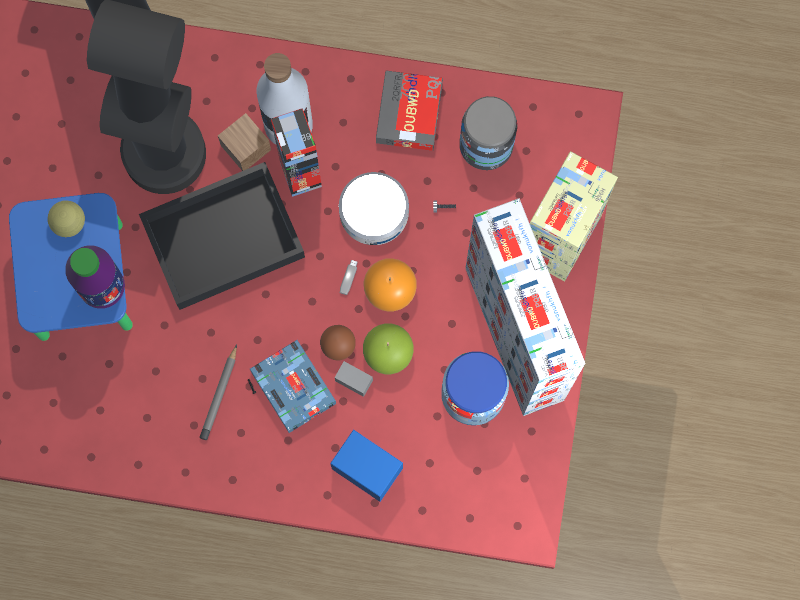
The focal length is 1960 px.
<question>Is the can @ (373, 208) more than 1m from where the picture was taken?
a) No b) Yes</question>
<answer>b</answer>
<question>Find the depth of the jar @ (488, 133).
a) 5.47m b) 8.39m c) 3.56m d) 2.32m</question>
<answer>d</answer>
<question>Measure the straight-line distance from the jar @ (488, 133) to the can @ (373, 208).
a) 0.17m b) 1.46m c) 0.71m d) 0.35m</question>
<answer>a</answer>
